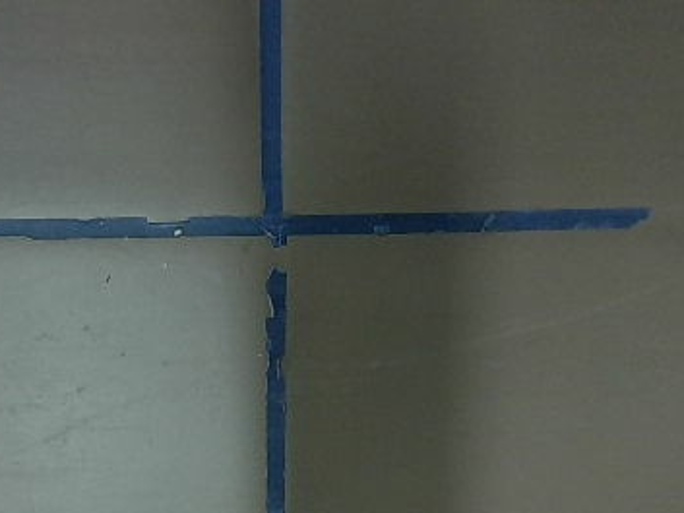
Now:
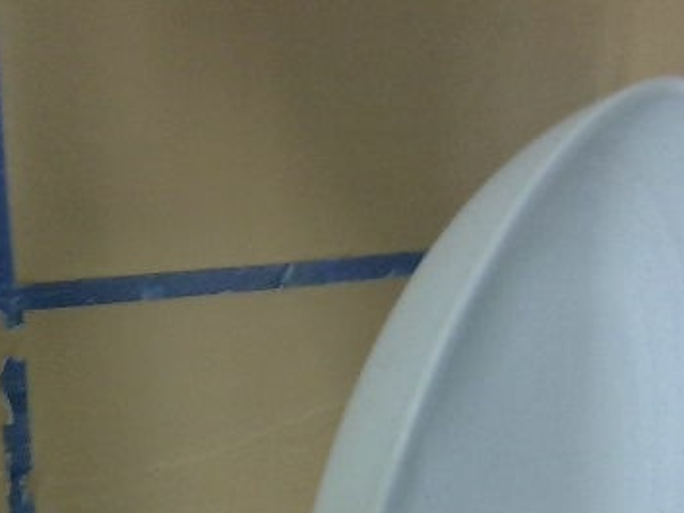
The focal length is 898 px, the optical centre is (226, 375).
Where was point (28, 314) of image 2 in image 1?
[290, 238]
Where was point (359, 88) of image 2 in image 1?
[554, 75]
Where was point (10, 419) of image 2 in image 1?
[272, 314]
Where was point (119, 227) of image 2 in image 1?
[360, 177]
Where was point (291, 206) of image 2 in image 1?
[494, 165]
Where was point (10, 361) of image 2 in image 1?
[275, 271]
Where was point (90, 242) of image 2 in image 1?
[338, 187]
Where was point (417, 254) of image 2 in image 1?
[600, 208]
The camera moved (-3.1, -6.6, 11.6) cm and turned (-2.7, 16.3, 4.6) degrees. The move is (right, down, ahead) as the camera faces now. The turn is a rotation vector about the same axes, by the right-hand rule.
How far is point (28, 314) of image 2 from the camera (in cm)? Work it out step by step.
Same point in image 1: (290, 238)
Lens distortion: small
Without the rotation = (290, 238) rotated by (2.7, -16.3, -4.6) degrees = (18, 196)
Parallax in y = 196 − 314 = -118 px
Pixels from centre = 196 − 375 = -179 px
Depth = (focal length × move down − pixels from centre × move ahead) ÷ parallax = (898 × (-6.6) − (-179) × 11.6) ÷ (-118) = (-5926.8 − (-2076.4)) ÷ (-118) = -3850.4 ÷ (-118) = 32.6 cm
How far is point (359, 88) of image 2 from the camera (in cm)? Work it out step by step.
Same point in image 1: (554, 75)
Lens distortion: small
Without the rotation = (554, 75) rotated by (2.7, -16.3, -4.6) degrees = (263, 31)
Parallax in x = 263 − 359 = -96 px
Pixels from centre = 263 − 226 = 37 px
Depth = (focal length × move right − pixels from centre × move ahead) ÷ parallax = (898 × (-3.1) − 37 × 11.6) ÷ (-96) = (-2783.8 − 429.2) ÷ (-96) = -3213 ÷ (-96) = 33.5 cm
